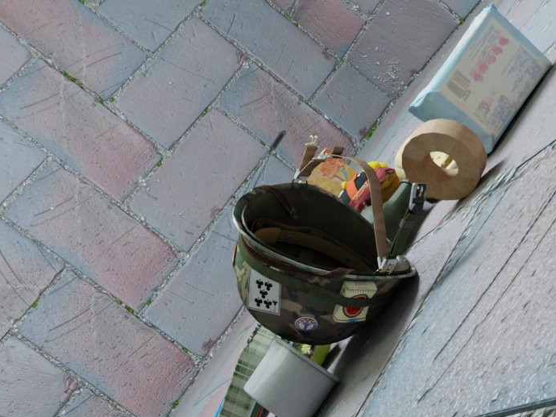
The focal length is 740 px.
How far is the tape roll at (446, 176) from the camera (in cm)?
84.9
